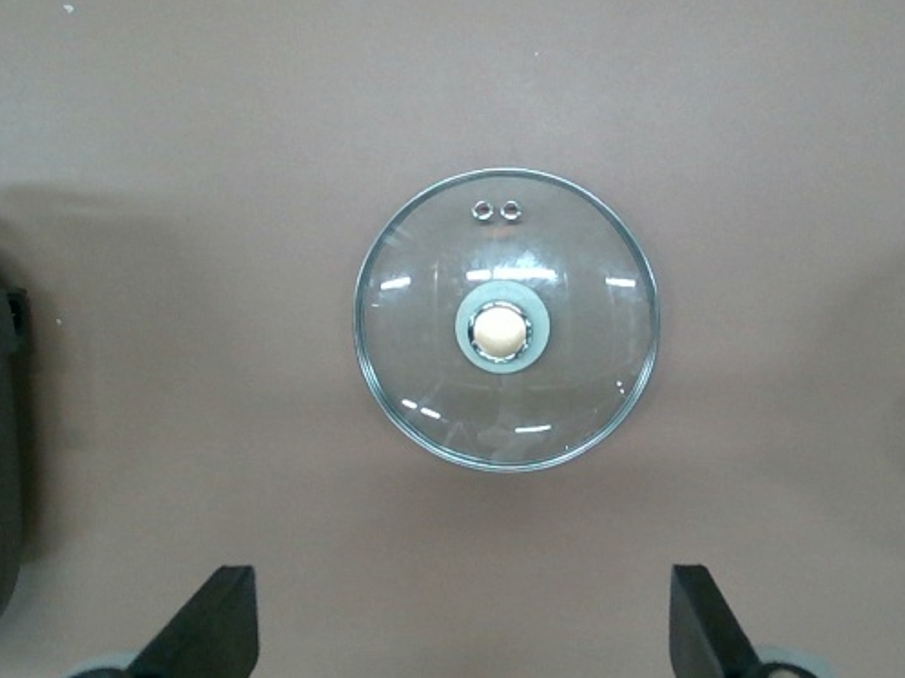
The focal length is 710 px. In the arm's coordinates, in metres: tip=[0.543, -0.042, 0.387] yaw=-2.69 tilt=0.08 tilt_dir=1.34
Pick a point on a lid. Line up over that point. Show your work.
Lid: pixel (506, 294)
Spot straight below the gripper: (519, 331)
Offset right in the picture ≈ -0.011 m
Offset up in the picture ≈ 0.024 m
Picture right, in the arm's axes = (cos(yaw), sin(yaw)) = (cos(-2.69), sin(-2.69)) = (-0.900, -0.436)
Picture up, in the arm's axes = (-sin(yaw), cos(yaw)) = (0.436, -0.900)
Move = offset right · picture right + offset up · picture up = -0.011 · (-0.900, -0.436) + 0.024 · (0.436, -0.900) = (0.020, -0.017) m
Target = tip + move = (0.543, -0.042) + (0.020, -0.017) = (0.563, -0.059) m
Length of the move = √(0.020² + (-0.017)²) = 0.026 m
Lined up before the move (within 0.02 m)? 0.026 ≥ 0.02, so no
